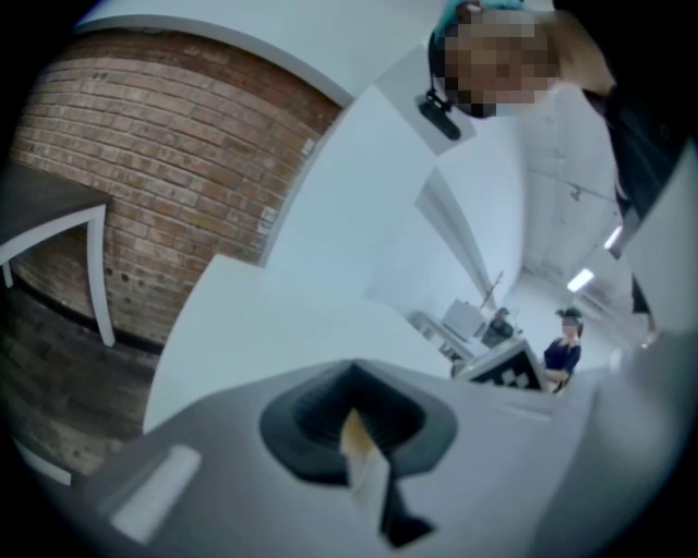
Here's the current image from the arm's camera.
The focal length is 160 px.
- nearer item, the spot at (220, 252) vs the spot at (455, 341): the spot at (220, 252)
- the spot at (314, 243) to the spot at (500, 267) straight line: 2506 millimetres
- distance camera to the spot at (500, 267): 1787 millimetres
- the spot at (423, 365) depth: 440 millimetres
- the spot at (241, 196) depth: 493 millimetres
- viewer distance to the spot at (337, 167): 436 millimetres
